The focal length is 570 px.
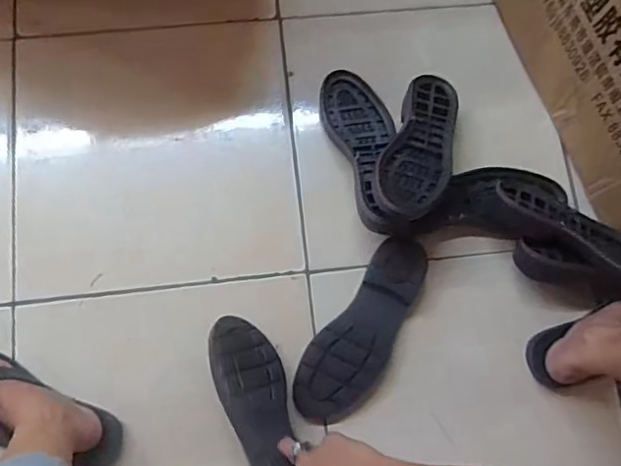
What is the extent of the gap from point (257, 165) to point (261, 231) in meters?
0.099

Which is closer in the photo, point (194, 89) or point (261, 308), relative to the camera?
point (261, 308)

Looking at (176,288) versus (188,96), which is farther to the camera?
(188,96)

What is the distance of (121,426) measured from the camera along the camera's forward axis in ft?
2.418

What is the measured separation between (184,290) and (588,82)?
612mm

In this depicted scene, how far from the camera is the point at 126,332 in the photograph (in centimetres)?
76.4

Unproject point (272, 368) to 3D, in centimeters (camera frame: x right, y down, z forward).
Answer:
(-4.8, 17.1, 72.2)

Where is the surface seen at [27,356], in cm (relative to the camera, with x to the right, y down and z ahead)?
(-37.8, 16.5, 76.1)

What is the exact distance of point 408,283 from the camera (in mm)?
780

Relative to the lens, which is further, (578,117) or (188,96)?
(188,96)

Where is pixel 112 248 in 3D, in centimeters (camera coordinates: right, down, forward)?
(-27.5, 2.1, 79.3)

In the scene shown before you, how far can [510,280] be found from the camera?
0.802 m

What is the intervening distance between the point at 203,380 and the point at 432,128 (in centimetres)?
46.8

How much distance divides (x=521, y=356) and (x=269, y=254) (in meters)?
0.380

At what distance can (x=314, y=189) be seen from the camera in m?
0.825

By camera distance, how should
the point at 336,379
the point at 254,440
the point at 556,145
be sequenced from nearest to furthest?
the point at 254,440
the point at 336,379
the point at 556,145

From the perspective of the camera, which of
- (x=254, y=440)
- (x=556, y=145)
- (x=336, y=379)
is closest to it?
(x=254, y=440)

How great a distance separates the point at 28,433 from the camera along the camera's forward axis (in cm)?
61.6

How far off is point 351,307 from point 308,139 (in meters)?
0.257

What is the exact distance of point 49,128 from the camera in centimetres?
84.5

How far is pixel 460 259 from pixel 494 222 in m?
0.069

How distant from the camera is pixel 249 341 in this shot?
729 millimetres

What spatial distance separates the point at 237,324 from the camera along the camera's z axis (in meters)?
0.740
